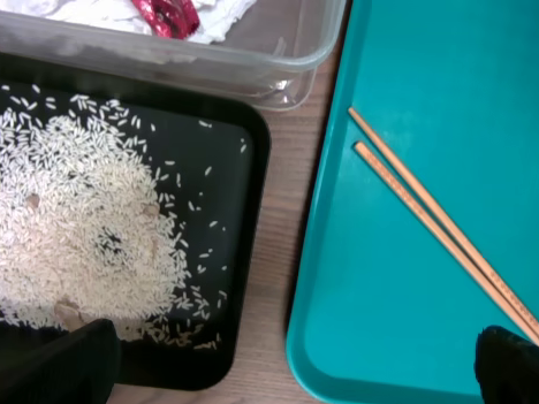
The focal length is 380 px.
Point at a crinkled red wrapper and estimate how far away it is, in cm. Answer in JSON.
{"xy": [172, 16], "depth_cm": 22.3}
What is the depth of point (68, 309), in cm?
26.1
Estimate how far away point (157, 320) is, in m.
0.271
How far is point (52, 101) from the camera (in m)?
0.249
